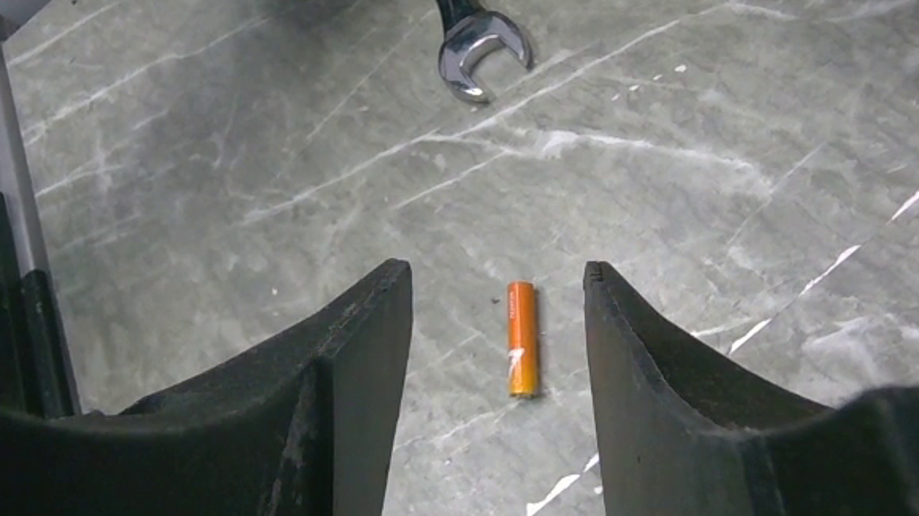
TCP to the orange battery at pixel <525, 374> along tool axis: 28 mm
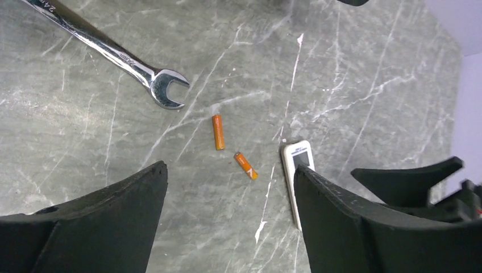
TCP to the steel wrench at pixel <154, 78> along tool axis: 136 mm
